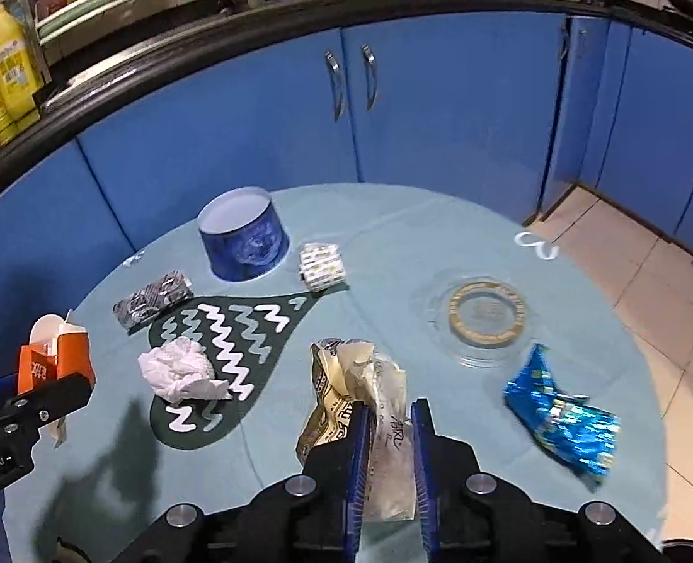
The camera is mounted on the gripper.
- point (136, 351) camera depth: 30.4 cm.
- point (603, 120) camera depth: 110.6 cm.
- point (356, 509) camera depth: 7.5 cm.
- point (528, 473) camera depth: 18.7 cm.
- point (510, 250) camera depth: 32.2 cm.
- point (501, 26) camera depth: 63.1 cm.
